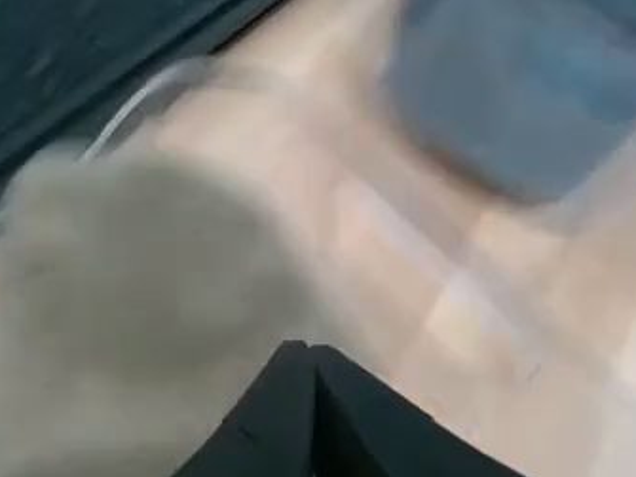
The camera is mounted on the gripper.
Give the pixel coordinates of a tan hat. (145, 289)
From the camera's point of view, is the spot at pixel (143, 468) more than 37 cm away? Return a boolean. False
